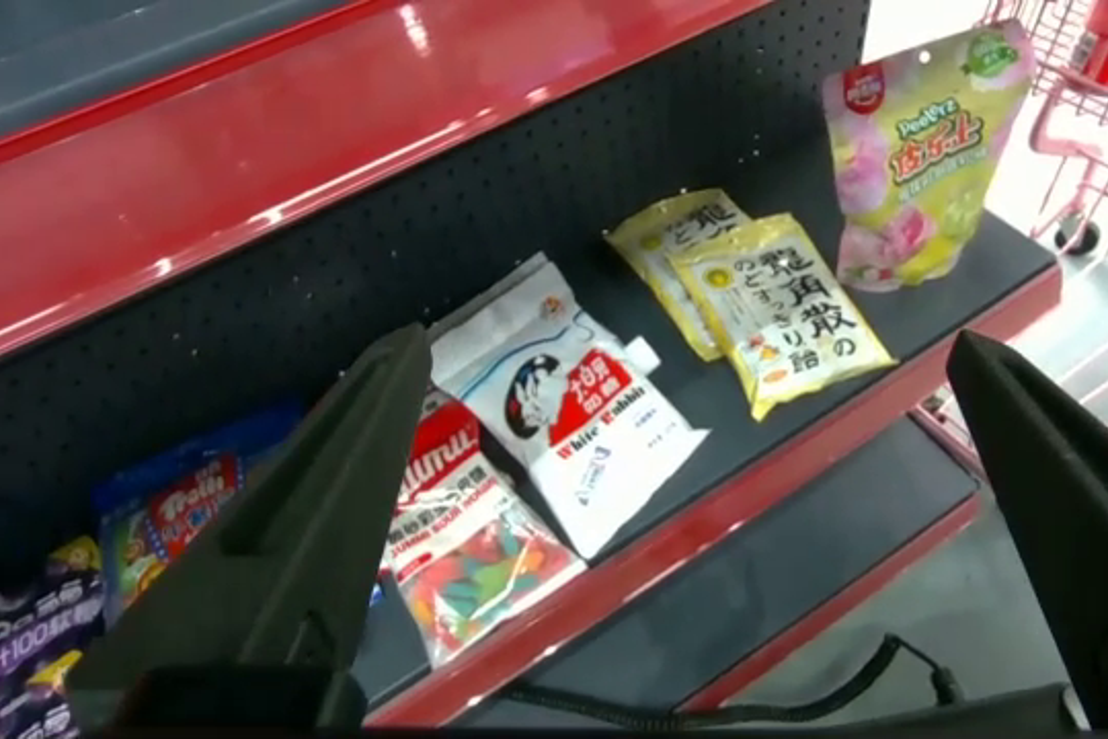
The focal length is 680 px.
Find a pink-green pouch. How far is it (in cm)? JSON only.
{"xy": [914, 152], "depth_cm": 53.1}
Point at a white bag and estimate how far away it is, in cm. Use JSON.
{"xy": [581, 409], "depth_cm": 53.7}
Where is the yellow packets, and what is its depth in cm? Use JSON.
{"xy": [788, 321], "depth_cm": 57.9}
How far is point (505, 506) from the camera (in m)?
0.504
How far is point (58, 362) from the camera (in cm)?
47.6
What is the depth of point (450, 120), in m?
0.183
